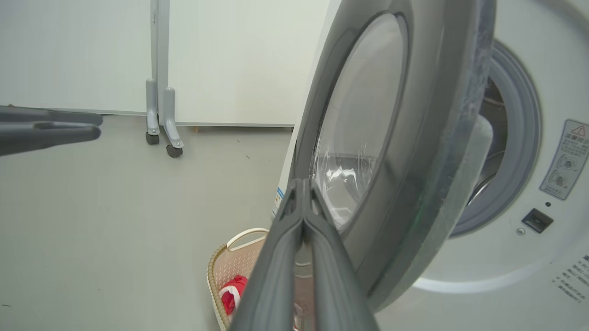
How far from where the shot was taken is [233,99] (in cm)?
107.7

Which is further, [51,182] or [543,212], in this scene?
[51,182]

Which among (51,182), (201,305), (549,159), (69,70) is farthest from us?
(69,70)

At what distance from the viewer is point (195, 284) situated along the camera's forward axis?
1.808 feet

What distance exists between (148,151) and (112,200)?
35.5 centimetres

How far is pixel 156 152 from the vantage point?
3.326ft

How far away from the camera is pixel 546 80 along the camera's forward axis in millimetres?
227

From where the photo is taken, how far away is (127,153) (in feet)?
3.13

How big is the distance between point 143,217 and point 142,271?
0.20 meters

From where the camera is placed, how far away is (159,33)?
803 millimetres

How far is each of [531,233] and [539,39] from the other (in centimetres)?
21.5

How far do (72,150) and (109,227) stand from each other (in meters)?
0.51

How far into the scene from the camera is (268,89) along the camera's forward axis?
1.13m

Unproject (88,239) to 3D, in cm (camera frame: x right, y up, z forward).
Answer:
(-54.1, -15.9, 57.8)

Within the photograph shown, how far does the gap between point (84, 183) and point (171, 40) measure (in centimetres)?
59.3

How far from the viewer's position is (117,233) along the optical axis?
61.4 cm

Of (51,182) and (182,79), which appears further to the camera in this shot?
(182,79)

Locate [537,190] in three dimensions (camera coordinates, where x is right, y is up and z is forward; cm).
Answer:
(27.2, -1.3, 24.3)

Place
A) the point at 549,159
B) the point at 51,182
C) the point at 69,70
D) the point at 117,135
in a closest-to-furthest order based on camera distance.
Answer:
the point at 549,159 → the point at 51,182 → the point at 69,70 → the point at 117,135

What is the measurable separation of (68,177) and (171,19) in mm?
659

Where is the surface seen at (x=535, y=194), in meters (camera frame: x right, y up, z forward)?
(0.272, -0.018, 0.244)

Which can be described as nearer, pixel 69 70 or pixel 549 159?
pixel 549 159

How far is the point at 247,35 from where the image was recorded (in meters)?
0.96
